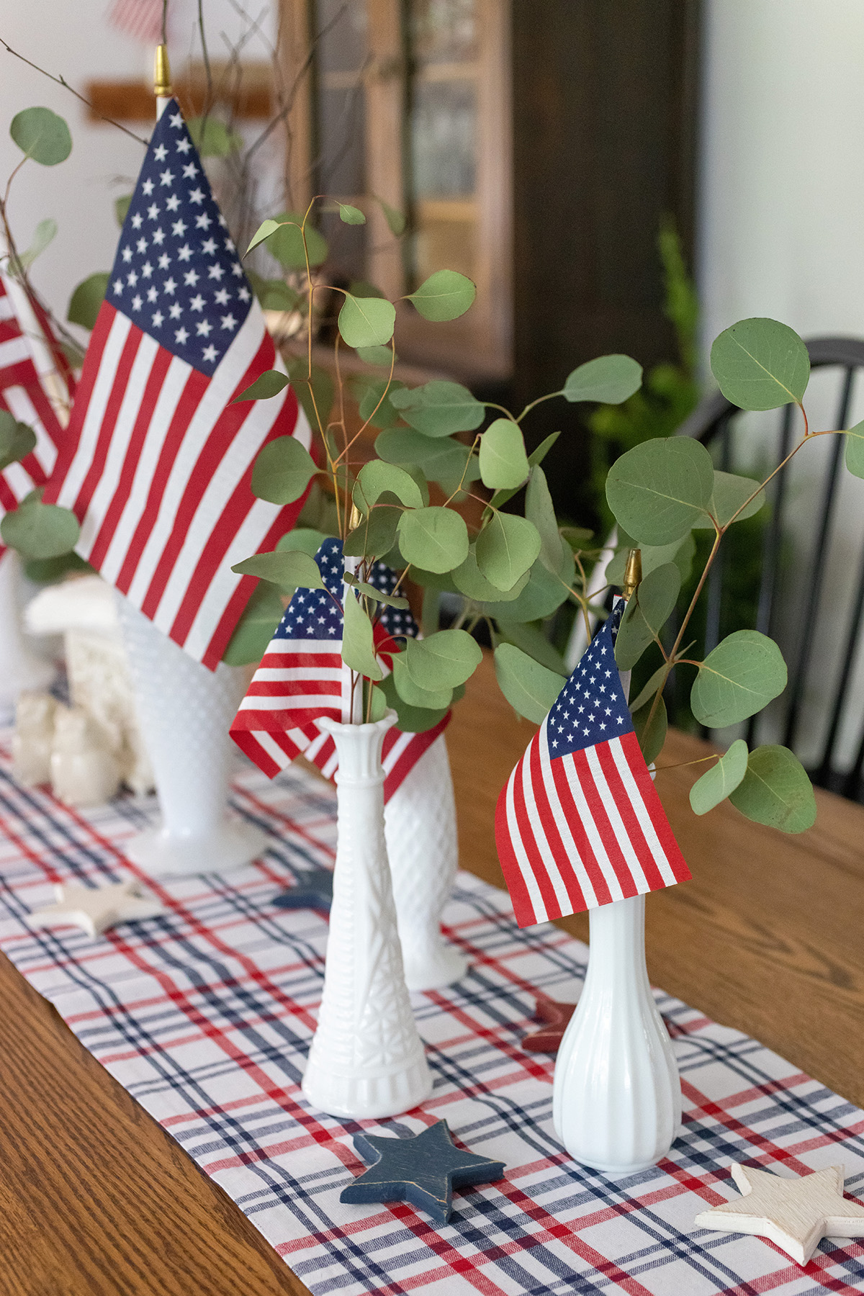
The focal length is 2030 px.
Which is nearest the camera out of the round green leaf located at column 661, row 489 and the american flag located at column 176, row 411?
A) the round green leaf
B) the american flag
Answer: A
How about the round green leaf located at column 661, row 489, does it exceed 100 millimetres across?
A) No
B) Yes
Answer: A
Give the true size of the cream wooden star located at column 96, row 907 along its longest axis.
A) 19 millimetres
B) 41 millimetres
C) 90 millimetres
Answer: C
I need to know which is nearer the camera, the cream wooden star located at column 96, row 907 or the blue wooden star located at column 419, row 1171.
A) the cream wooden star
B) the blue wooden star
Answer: B
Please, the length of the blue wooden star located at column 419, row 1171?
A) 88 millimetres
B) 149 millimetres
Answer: A
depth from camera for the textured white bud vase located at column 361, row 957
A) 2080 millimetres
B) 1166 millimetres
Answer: B
